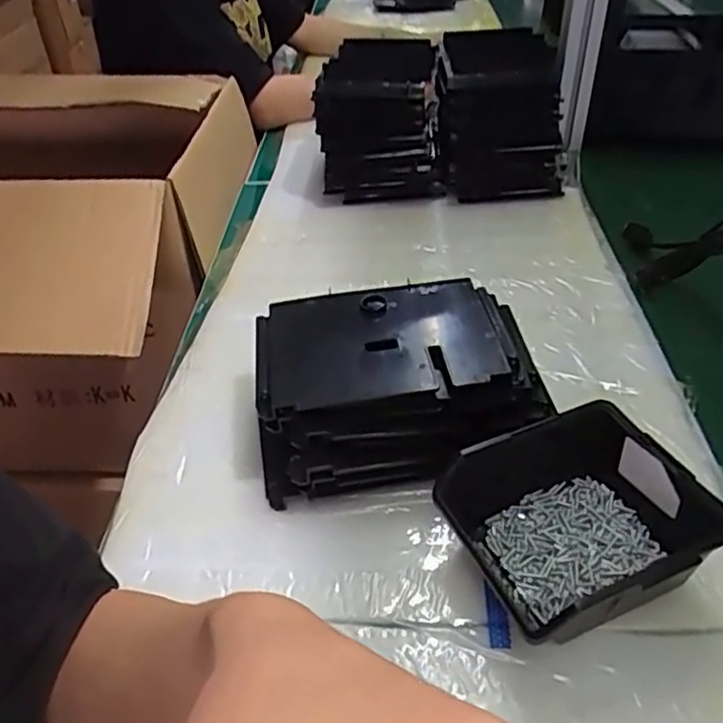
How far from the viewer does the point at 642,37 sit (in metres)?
0.992

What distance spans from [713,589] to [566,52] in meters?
0.723

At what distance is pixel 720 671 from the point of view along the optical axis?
1.211 ft

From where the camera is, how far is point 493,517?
0.448m

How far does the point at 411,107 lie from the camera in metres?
0.785

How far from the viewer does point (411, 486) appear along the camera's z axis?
470 mm

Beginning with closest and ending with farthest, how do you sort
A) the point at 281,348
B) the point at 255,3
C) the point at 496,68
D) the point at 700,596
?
the point at 700,596 → the point at 281,348 → the point at 496,68 → the point at 255,3

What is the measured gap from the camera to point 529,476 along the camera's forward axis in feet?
1.477

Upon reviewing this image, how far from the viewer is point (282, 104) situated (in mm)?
1066

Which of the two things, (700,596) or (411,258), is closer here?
(700,596)

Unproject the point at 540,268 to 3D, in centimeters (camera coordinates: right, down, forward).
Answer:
(18.3, -9.5, 69.6)

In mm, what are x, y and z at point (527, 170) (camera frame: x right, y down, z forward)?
(200, -230, 823)

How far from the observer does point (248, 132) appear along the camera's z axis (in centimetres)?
101.7

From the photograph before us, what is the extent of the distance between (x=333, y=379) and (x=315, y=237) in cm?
34.7

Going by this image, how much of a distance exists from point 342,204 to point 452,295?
0.356 m

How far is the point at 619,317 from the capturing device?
0.625 meters

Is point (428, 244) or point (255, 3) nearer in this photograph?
point (428, 244)

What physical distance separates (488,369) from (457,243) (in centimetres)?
31.2

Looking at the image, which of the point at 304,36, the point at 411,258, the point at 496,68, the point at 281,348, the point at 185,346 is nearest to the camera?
the point at 281,348

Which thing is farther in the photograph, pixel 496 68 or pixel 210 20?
pixel 210 20

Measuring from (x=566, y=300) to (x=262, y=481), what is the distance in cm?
34.3

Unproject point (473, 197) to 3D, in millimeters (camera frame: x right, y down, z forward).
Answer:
(136, -198, 823)

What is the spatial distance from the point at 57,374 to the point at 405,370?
0.520 metres
